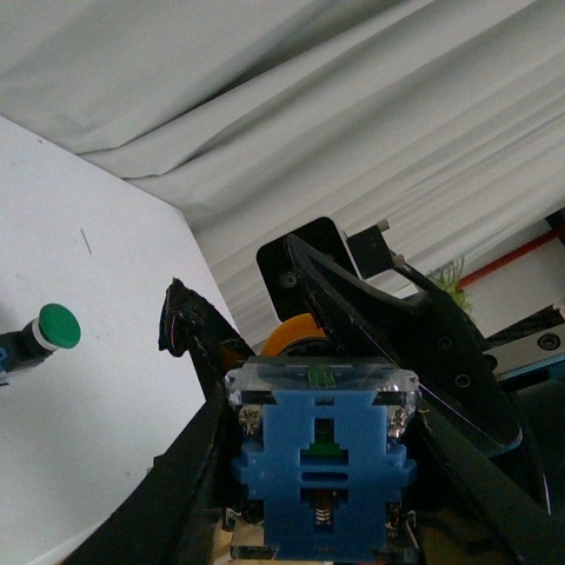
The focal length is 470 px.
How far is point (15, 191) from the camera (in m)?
0.511
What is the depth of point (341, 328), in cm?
14.6
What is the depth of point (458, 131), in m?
0.969
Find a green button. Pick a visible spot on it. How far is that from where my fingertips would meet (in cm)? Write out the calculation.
Where the fingertips would meet: at (310, 387), depth ≈ 10.2 cm
Green button: at (58, 323), depth ≈ 35.4 cm
Forward = object depth - fingertip depth = 35.4 - 10.2 = 25.2 cm
Right of the fingertips ≈ -16.9 cm
Down from the fingertips ≈ 0.4 cm
Distance = sqrt(forward^2 + right^2 + down^2) = sqrt(25.2^2 + (-16.9)^2 + 0.4^2) = 30.3 cm
